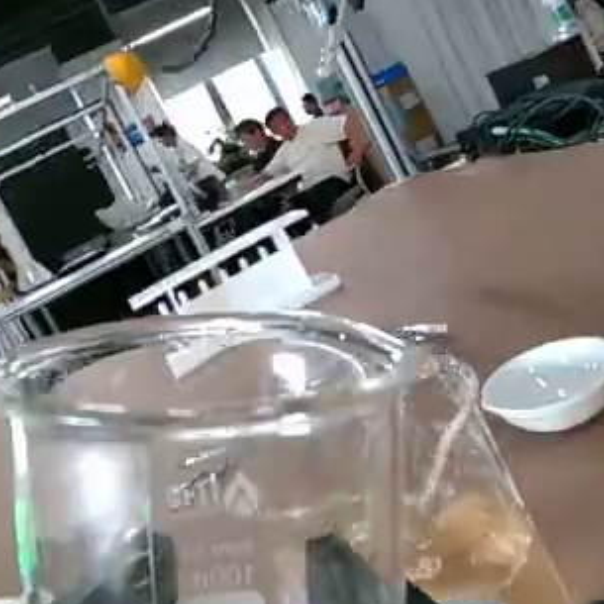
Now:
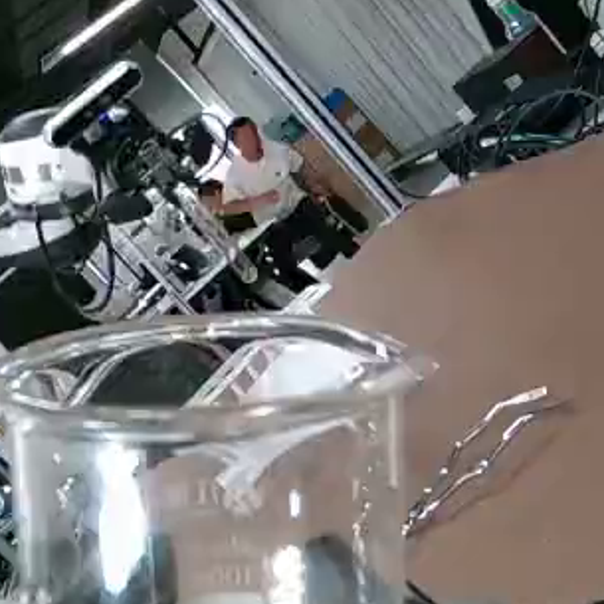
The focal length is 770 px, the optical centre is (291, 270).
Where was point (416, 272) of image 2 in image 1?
[395, 228]
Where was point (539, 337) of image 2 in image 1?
[463, 289]
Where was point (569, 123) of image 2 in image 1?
[579, 131]
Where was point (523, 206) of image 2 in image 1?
[504, 190]
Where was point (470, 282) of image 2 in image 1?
[433, 242]
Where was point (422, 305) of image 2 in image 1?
[387, 254]
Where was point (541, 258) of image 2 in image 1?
[496, 231]
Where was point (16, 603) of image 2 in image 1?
on the gripper
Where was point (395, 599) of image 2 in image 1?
on the gripper
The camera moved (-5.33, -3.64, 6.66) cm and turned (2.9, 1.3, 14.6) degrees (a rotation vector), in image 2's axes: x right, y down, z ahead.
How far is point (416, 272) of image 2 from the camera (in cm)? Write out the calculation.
In image 1: (395, 228)
Lens distortion: small
Without the rotation = (395, 228) rotated by (-2.9, -1.3, -14.6) degrees = (368, 244)
Parallax in x = 368 - 416 = -48 px
Pixels from centre = 368 - 291 = 77 px
Depth = (focal length * move right - pixels from centre * move ahead) / parallax = (770 * (-5.33) - 77 * 6.66) / (-48) = (-4104.1 - 512.82) / (-48) = -4616.92 / (-48) = 96.2 cm
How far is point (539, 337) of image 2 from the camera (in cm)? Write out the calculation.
In image 1: (463, 289)
Lens distortion: small
Without the rotation = (463, 289) rotated by (-2.9, -1.3, -14.6) degrees = (449, 286)
Parallax in x = 449 - 539 = -90 px
Pixels from centre = 449 - 291 = 158 px
Depth = (focal length * move right - pixels from centre * move ahead) / parallax = (770 * (-5.33) - 158 * 6.66) / (-90) = (-4104.1 - 1052.28) / (-90) = -5156.38 / (-90) = 57.3 cm
